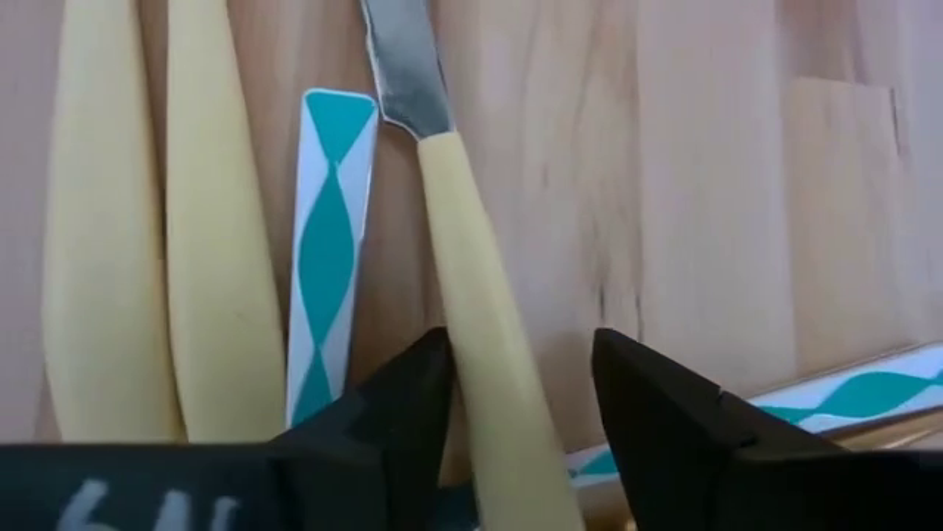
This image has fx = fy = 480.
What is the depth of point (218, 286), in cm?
8.8
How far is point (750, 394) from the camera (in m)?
0.116
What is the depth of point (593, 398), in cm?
10.6
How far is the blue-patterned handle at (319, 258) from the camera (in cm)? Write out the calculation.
Actual size ≈ 1.3 cm
Opposite edges: (292, 257), (358, 261)
Size in pixels = √((358 - 292)² + (261 - 257)²) = 66 px
Distance = focal length × actual size / size in pixels = 480 × 1.3 / 66 = 9.5 cm
